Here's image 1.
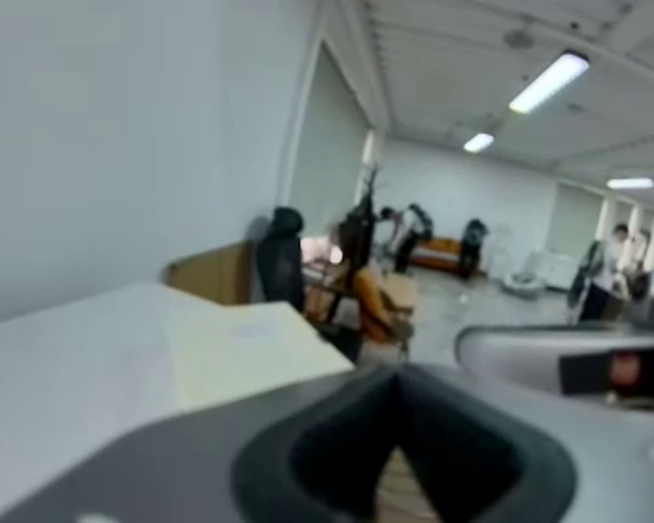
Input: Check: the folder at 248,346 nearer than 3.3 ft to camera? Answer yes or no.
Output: yes
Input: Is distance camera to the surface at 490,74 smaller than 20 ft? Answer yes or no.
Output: yes
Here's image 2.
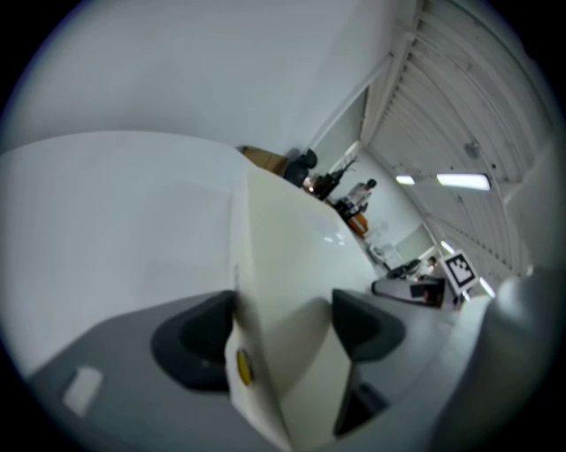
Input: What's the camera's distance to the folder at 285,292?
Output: 0.3 ft
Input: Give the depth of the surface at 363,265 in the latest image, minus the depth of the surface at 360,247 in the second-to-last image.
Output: -10.9 ft
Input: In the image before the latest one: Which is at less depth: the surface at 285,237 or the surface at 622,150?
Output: the surface at 285,237
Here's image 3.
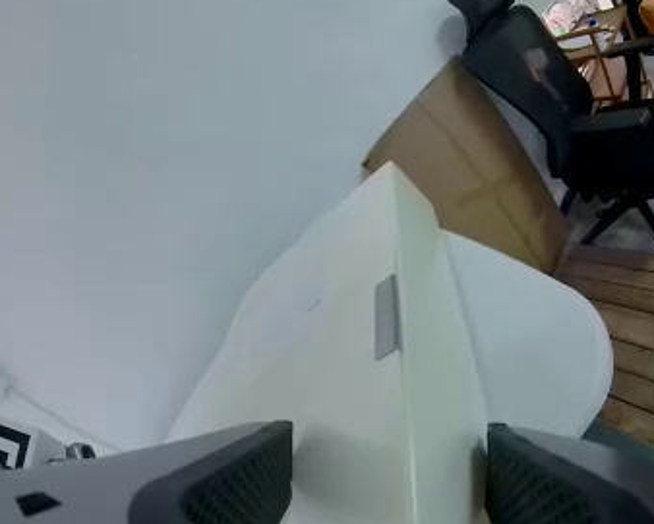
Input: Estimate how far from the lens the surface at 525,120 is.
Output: 3.2 ft
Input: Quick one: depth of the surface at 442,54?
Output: 2.8 ft
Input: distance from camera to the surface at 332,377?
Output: 0.3 ft
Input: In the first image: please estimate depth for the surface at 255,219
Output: 5.2 ft
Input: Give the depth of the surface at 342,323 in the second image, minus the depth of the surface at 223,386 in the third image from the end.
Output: -1.0 ft
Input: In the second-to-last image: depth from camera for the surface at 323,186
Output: 9.9 ft
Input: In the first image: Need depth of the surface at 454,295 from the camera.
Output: 13.5 ft
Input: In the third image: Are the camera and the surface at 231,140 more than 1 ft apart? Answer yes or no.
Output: yes
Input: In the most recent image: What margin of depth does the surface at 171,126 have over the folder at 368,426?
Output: 1.9 ft
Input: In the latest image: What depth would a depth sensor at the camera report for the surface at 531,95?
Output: 2.5 ft
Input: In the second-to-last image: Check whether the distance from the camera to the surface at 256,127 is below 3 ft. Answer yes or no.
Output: yes
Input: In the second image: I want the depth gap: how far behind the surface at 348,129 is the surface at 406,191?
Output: 5.2 ft
